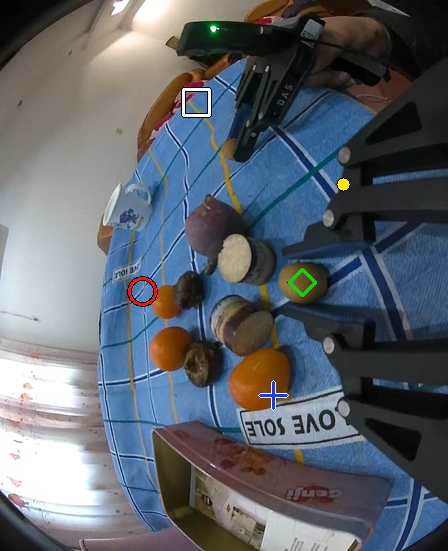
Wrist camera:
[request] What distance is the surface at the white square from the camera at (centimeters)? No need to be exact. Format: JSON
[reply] {"estimate_cm": 30}
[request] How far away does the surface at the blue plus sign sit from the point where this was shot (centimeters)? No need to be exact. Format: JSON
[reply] {"estimate_cm": 11}
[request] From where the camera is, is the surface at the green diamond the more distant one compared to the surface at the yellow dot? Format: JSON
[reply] {"estimate": true}
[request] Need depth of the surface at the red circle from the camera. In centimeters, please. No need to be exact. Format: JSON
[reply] {"estimate_cm": 36}
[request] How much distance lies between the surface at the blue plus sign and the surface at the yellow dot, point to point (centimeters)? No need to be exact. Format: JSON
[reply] {"estimate_cm": 11}
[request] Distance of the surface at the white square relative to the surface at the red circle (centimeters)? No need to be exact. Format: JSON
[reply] {"estimate_cm": 39}
